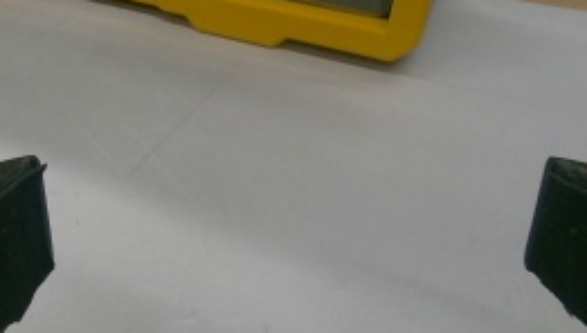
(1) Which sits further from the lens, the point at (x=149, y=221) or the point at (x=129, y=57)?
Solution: The point at (x=129, y=57) is farther.
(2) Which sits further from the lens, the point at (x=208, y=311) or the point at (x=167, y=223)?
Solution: The point at (x=167, y=223) is farther.
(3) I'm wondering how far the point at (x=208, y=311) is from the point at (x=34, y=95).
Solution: About 149 millimeters apart.
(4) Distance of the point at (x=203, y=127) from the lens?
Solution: Its depth is about 217 millimeters.
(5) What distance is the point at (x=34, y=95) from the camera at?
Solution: About 225 millimeters.
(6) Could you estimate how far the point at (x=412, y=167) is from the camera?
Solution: Depth: 208 millimeters.
